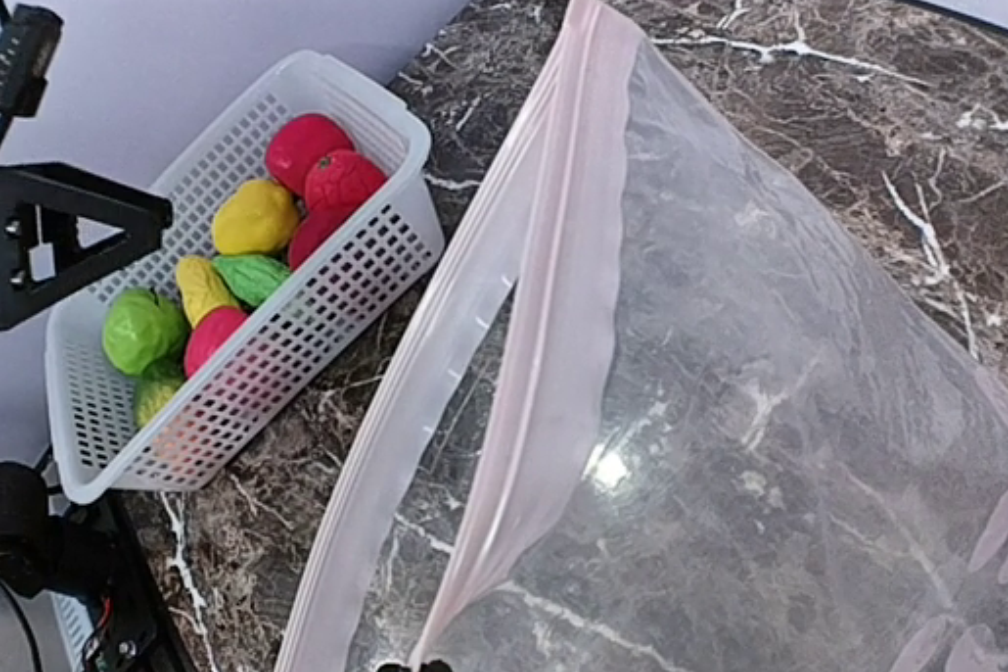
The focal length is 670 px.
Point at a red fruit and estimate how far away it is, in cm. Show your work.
Position in the image: (310, 134)
Edges: (274, 178), (334, 122)
Size in pixels = sqrt((334 - 274)^2 + (178 - 122)^2) = 82 px
True size ≈ 6.7 cm
Distance = focal length * true size / size in pixels = 670 * 6.7 / 82 = 54.7 cm
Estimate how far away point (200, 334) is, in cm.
45.4
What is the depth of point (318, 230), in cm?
45.5
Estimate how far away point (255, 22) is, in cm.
57.9
